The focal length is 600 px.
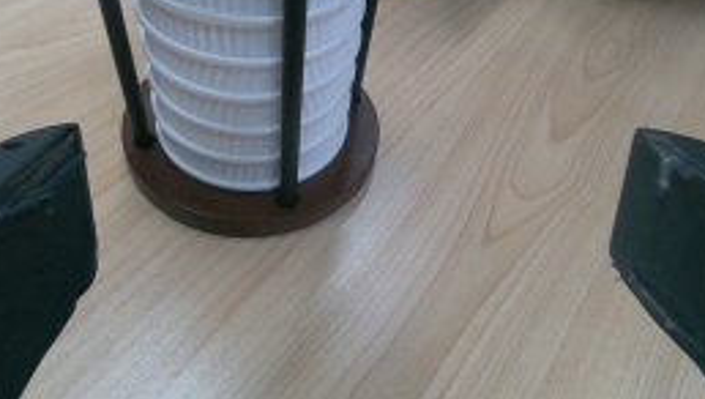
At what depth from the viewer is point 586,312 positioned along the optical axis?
0.221 m

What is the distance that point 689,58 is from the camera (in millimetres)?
333

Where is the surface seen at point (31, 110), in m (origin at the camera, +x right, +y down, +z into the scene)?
(-0.142, -0.039, 0.251)

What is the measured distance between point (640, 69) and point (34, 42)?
12.37 inches

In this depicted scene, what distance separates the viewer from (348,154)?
0.242m

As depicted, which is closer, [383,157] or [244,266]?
[244,266]

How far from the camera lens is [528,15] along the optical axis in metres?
0.343

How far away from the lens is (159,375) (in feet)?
0.614

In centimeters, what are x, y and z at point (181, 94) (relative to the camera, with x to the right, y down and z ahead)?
(-5.7, -3.5, 19.4)

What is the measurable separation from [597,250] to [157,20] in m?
0.184

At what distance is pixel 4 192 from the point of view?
0.073 metres

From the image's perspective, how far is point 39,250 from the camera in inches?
3.12

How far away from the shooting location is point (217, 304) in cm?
20.5

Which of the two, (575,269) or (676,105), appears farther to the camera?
(676,105)

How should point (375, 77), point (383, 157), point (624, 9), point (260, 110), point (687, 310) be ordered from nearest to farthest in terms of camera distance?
1. point (687, 310)
2. point (260, 110)
3. point (383, 157)
4. point (375, 77)
5. point (624, 9)

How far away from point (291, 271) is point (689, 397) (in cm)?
13.9

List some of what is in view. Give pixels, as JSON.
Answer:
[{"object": "black wire holder", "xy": [285, 39]}]

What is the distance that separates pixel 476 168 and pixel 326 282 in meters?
0.089
